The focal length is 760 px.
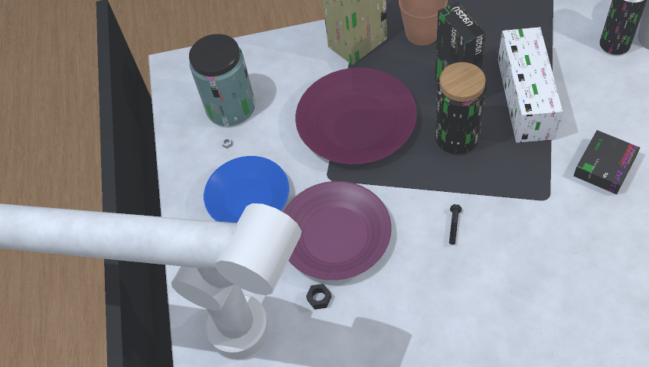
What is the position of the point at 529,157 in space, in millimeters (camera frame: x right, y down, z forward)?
(334, -43, 1244)

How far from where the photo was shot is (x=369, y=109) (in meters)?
1.32

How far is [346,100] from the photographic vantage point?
1.34 m

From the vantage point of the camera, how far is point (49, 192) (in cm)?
233.8

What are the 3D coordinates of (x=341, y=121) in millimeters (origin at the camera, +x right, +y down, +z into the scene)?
(30, -108, 1314)

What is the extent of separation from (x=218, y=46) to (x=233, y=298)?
45.2 centimetres

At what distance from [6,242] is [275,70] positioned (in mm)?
642

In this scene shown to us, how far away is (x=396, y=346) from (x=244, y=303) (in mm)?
229

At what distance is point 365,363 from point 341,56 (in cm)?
58.1

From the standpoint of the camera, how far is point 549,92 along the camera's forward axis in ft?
3.99

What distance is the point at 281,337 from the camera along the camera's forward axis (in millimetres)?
1116

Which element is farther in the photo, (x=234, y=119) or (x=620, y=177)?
(x=234, y=119)

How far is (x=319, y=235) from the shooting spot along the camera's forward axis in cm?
119.7

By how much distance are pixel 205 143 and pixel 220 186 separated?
0.11m

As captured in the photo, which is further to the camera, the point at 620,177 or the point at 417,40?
the point at 417,40

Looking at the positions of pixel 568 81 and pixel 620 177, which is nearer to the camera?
pixel 620 177

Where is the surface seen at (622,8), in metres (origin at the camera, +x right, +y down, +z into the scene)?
(0.490, -0.288, 1.251)

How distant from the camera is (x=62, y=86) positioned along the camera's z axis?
257.0cm

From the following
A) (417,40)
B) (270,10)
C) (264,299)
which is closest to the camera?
(264,299)

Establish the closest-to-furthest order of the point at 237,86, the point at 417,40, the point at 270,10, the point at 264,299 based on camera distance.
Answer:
1. the point at 264,299
2. the point at 237,86
3. the point at 417,40
4. the point at 270,10

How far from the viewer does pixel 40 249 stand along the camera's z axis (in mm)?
884

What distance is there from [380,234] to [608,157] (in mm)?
380

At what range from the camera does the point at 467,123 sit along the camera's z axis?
1.18m
